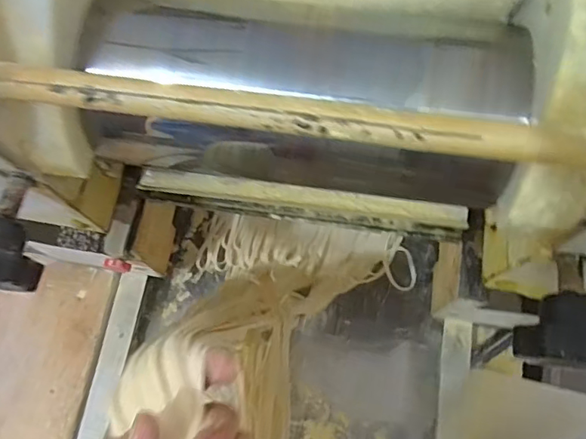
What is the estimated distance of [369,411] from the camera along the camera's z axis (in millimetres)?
625

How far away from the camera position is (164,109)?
254mm

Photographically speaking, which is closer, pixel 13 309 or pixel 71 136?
pixel 71 136

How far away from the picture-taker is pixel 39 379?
59.6cm

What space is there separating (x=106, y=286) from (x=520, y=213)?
0.498 m

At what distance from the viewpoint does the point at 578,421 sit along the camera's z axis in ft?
2.067

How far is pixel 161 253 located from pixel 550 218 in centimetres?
43.8

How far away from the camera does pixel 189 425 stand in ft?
0.882

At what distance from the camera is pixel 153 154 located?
0.423 m

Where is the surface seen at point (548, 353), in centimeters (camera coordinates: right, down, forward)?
(13.5, 7.1, 27.2)

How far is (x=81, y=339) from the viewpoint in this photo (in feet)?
1.999

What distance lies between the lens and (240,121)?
0.826 ft

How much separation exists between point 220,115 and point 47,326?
484 millimetres

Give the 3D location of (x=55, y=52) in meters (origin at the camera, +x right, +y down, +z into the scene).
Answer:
(-0.129, -0.091, 0.282)

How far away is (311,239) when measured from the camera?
26.78 inches

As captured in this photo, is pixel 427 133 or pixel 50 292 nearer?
pixel 427 133

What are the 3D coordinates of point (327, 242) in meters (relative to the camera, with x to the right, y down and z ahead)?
(0.045, 0.030, 0.682)

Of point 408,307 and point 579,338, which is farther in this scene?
point 408,307

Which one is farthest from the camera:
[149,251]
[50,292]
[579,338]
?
[50,292]

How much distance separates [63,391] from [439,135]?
538 mm

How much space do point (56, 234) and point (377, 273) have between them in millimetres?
402

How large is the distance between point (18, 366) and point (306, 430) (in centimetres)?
34.8

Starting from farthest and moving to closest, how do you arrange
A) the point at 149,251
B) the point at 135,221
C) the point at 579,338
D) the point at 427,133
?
the point at 149,251, the point at 135,221, the point at 579,338, the point at 427,133
